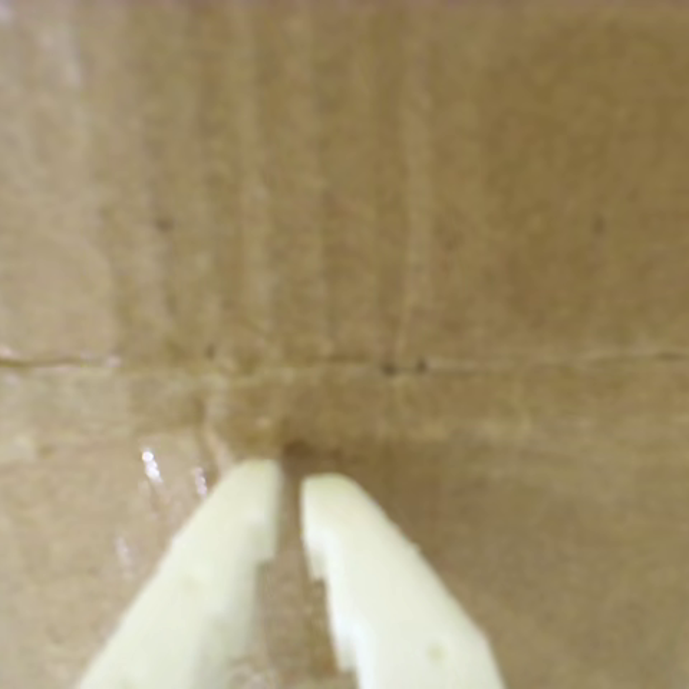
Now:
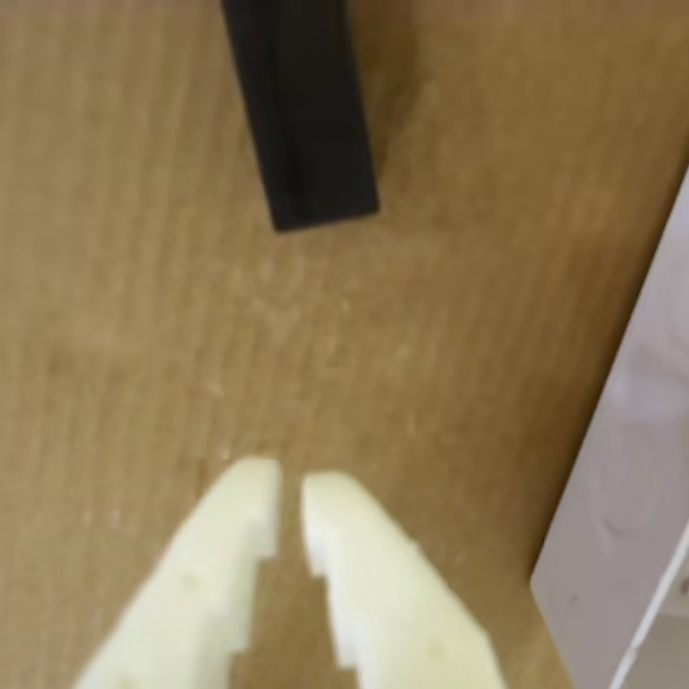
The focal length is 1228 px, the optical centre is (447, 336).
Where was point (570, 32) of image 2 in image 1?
out of view
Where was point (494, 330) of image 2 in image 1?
out of view
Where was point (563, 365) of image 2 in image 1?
out of view
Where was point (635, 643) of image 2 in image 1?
out of view
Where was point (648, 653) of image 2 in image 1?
out of view
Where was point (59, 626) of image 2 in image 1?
out of view
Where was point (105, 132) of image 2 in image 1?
out of view
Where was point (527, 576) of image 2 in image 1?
out of view
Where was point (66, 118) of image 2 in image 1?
out of view
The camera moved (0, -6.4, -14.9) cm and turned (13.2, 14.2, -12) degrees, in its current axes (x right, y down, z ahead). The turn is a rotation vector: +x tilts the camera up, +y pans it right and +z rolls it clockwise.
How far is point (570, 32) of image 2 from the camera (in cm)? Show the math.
Same point in image 1: out of view, so can't triangulate
Estimated depth ~ 19.9 cm
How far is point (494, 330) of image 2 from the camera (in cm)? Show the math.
Same point in image 1: out of view, so can't triangulate
Estimated depth ~ 21.7 cm
